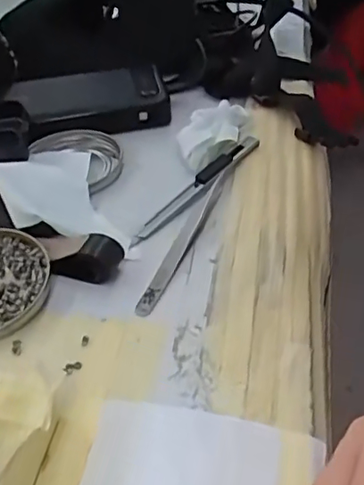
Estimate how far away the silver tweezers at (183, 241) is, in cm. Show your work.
Opposite edges: (230, 167), (138, 315)
Actual size parallel to the image plane ≈ 11.4 cm
Size in the image = √((230 − 138)² + (315 − 167)²) = 174 px
Focal length ≈ 540 px
Depth = focal length × actual size / size in the image = 540 × 11.4 / 174 = 35.4 cm
